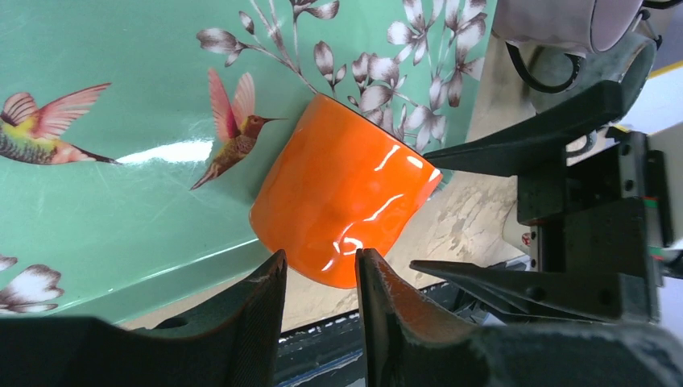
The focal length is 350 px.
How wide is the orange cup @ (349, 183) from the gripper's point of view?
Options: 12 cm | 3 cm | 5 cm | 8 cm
8 cm
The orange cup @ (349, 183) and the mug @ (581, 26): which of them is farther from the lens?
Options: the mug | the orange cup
the mug
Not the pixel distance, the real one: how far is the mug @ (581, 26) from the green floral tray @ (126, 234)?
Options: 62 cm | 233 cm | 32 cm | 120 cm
32 cm
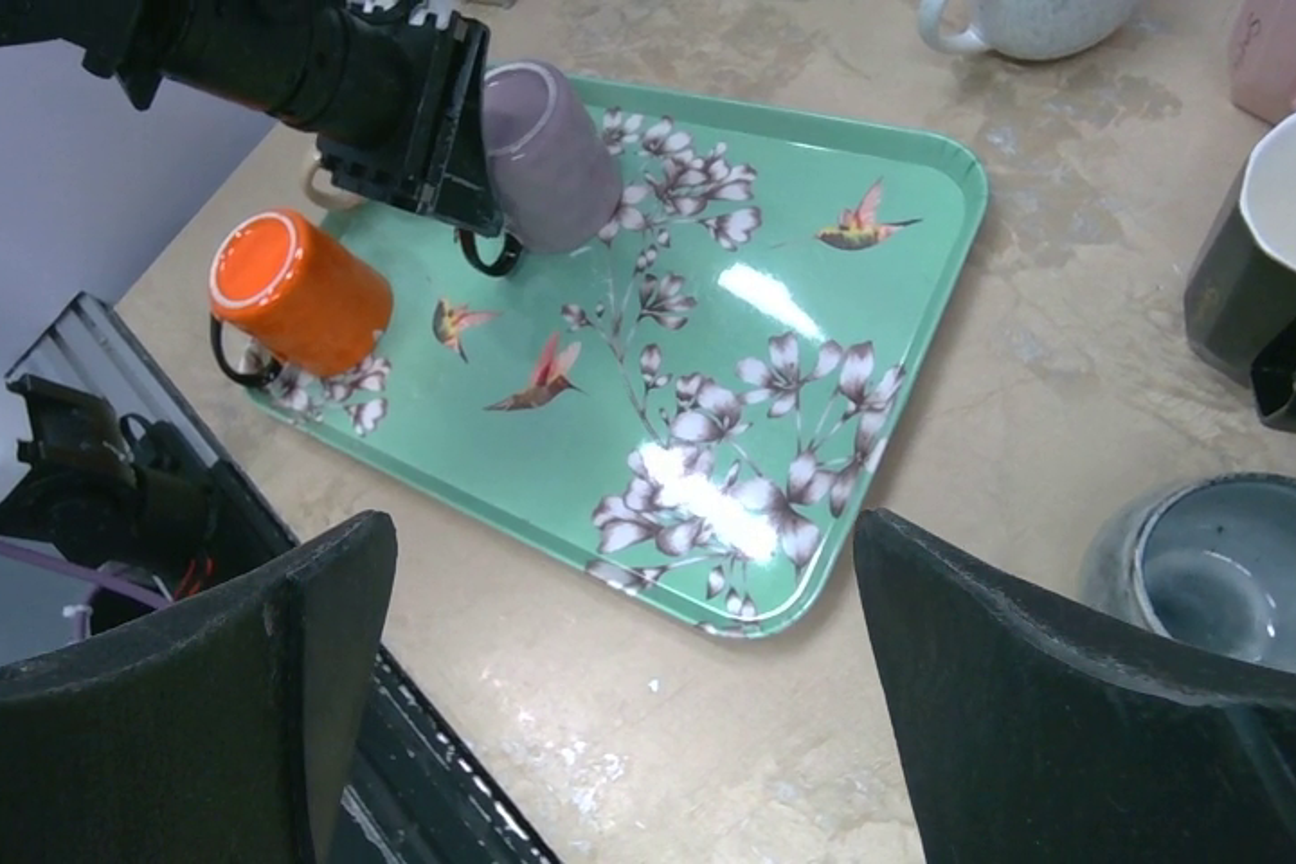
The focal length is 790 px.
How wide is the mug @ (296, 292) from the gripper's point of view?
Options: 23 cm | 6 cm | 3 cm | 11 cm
11 cm
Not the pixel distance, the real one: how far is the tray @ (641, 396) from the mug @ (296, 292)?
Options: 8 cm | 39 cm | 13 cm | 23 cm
23 cm
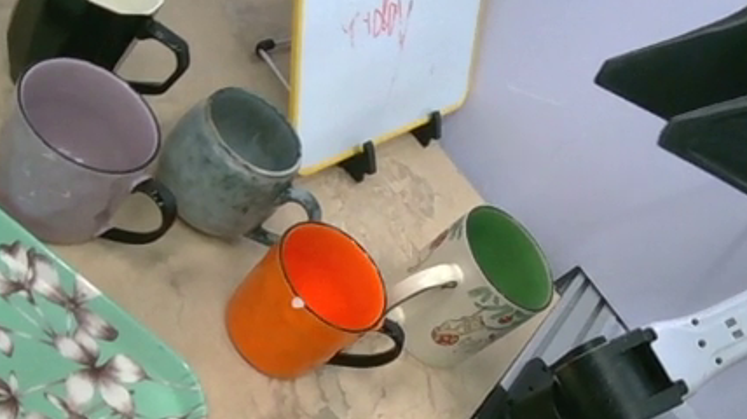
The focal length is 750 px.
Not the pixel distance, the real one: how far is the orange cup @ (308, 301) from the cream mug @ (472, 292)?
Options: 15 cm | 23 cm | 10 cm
15 cm
